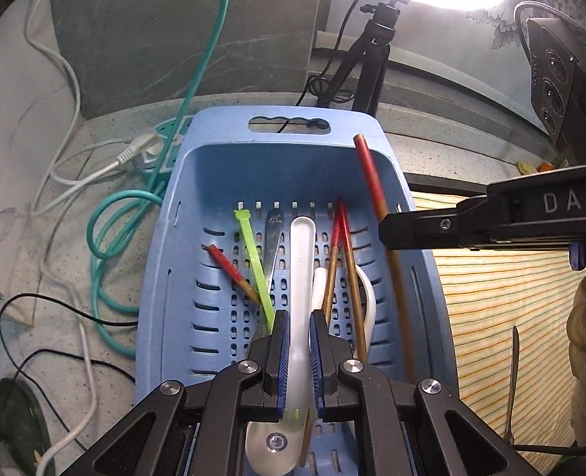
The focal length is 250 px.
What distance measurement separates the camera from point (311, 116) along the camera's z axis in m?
0.22

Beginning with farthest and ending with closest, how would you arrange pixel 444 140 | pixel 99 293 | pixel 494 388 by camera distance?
pixel 444 140
pixel 99 293
pixel 494 388

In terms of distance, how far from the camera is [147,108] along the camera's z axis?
11.24 inches

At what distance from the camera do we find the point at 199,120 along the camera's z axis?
202 mm

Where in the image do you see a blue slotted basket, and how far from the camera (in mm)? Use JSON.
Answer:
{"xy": [391, 172], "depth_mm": 194}

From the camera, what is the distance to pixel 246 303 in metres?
0.20

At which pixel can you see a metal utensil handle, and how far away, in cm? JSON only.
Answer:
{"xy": [272, 242], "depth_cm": 22.7}

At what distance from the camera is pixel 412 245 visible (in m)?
0.11

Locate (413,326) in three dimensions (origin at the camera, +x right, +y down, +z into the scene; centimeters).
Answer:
(8.1, 5.9, 15.1)

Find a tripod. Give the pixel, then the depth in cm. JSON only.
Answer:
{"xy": [370, 60], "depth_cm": 21.1}

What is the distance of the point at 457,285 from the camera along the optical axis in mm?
193

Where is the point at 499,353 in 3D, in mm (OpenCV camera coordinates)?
(193, 105, 160)

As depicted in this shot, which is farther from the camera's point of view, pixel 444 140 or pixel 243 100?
pixel 444 140

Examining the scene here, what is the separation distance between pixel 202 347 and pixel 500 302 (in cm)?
28.2

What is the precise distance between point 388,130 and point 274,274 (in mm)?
300

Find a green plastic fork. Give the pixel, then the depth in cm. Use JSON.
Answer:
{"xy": [255, 262], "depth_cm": 19.1}

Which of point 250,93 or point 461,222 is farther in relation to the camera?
point 250,93

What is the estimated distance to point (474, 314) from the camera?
0.589 feet

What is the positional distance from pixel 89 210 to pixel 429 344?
37.0 centimetres

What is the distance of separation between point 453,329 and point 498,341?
0.211 feet

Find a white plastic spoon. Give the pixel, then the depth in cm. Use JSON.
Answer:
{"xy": [302, 258], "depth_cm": 13.1}

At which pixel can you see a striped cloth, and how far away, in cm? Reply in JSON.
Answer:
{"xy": [498, 300], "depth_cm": 18.9}

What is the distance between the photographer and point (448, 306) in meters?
0.18
